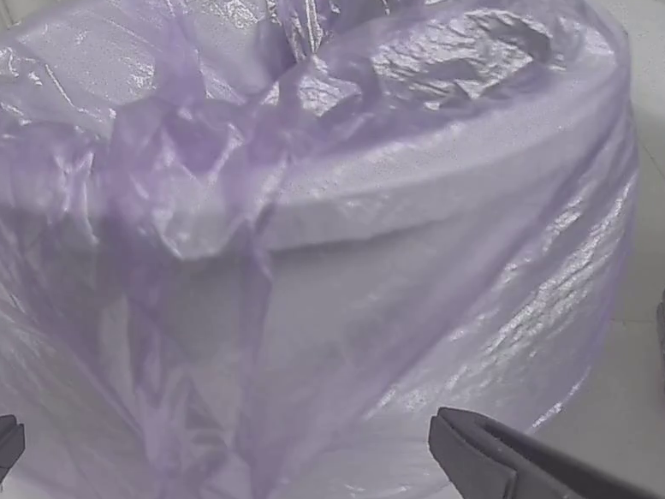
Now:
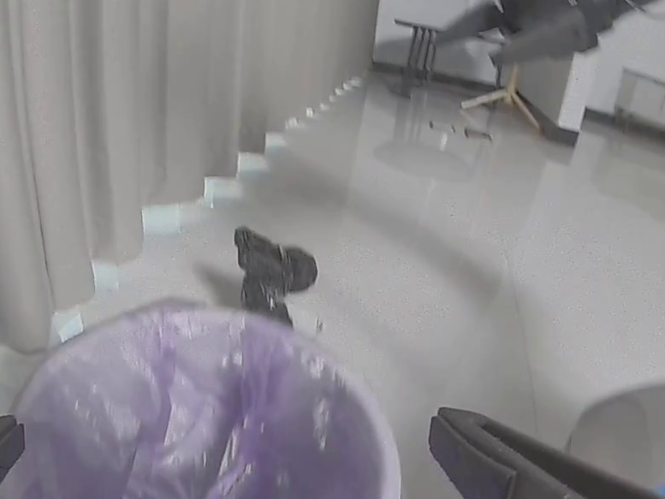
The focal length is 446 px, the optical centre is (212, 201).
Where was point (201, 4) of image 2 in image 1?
out of view
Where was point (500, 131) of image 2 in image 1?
out of view
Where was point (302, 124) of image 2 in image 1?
out of view
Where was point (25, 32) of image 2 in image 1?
out of view
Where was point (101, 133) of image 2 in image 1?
out of view
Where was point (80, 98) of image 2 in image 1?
out of view
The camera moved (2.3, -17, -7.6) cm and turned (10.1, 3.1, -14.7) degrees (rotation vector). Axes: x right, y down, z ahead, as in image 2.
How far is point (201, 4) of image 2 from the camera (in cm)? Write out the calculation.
Match in image 1: out of view, so can't triangulate
Depth by eye ≈ 78.4 cm
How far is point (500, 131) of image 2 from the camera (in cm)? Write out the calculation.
Match in image 1: out of view, so can't triangulate
Depth by eye ≈ 175.5 cm
